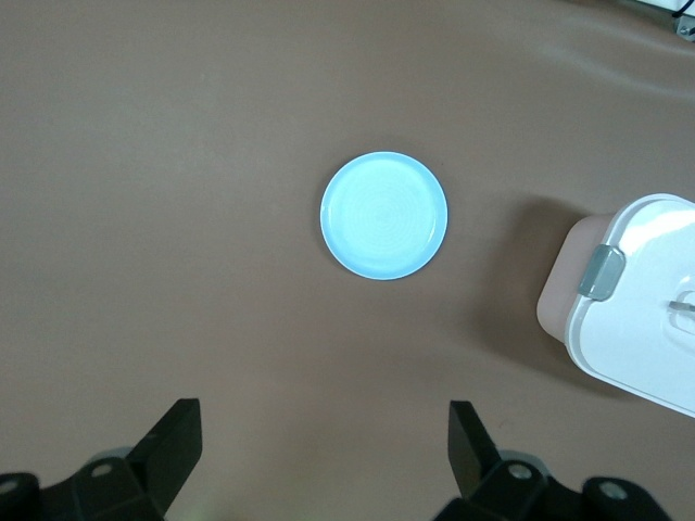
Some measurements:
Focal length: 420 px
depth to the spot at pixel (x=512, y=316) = 657 mm
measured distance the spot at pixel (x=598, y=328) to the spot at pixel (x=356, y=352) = 331 mm
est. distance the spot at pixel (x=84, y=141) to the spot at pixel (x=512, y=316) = 690 mm
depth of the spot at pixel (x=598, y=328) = 503 mm
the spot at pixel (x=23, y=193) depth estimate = 605 mm
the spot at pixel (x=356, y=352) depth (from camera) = 653 mm
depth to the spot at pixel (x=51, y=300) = 623 mm
